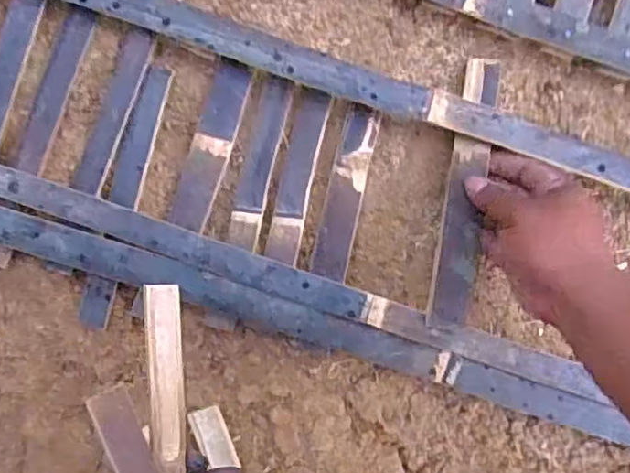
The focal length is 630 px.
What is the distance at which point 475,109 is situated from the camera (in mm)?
486

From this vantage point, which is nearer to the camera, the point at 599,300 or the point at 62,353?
the point at 599,300

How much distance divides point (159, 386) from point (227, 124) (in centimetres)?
21.7

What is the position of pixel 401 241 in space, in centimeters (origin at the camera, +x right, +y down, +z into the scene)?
(7.1, 0.4, 52.2)

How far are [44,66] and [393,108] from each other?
280 mm

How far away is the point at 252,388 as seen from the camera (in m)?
0.520

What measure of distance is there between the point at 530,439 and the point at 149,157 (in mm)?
385

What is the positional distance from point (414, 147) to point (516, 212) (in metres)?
0.116

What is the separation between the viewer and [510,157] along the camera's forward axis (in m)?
0.493

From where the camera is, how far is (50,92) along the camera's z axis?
20.08 inches

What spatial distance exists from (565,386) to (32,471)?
42.9 cm

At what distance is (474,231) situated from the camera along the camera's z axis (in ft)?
1.606

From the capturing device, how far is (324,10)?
52.0cm

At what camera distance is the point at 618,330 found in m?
0.381

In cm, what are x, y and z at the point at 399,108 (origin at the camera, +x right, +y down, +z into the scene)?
(6.4, -9.8, 48.6)

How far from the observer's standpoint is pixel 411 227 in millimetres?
522

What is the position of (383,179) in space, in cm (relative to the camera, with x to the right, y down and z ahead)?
(5.6, -4.7, 52.2)

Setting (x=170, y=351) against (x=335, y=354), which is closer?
(x=170, y=351)

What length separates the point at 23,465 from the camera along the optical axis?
0.513 meters

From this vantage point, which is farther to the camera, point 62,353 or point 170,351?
point 62,353

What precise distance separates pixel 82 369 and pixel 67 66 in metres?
0.244
